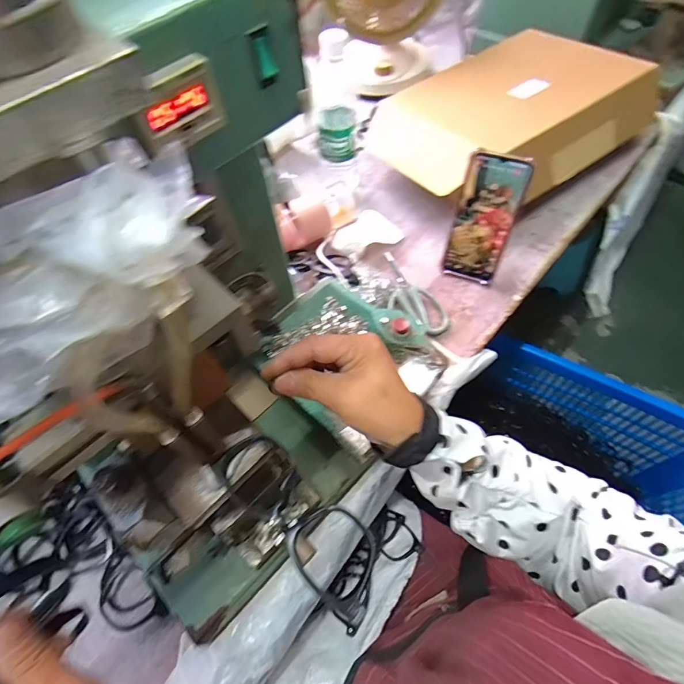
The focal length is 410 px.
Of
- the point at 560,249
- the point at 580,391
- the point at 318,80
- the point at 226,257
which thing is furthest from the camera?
the point at 580,391

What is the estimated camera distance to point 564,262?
1379mm

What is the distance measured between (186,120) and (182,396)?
0.148 m

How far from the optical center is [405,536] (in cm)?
55.2

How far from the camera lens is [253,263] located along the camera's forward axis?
16.01 inches

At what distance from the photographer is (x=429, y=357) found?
458 mm

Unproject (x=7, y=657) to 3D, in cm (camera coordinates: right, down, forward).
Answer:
(-16.6, 15.7, 20.2)

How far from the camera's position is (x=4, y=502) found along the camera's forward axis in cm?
19.4

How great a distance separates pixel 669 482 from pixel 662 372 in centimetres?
53.2

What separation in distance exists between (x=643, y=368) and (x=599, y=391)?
27.61 inches

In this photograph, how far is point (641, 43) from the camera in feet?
2.737

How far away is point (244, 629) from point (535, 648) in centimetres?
27.5

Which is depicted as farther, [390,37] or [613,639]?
[390,37]

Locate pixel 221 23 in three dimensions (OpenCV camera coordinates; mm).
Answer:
(-63, -167, 214)

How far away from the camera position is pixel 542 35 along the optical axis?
757mm

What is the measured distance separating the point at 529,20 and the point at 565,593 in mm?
1100

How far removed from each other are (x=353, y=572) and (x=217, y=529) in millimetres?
279

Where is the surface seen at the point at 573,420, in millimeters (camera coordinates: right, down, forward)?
(577, 196, 1019)

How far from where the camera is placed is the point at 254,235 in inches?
15.23

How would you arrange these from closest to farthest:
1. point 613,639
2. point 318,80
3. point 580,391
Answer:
point 613,639 → point 318,80 → point 580,391

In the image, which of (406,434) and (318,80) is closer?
(406,434)

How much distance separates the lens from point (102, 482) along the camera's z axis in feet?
0.878
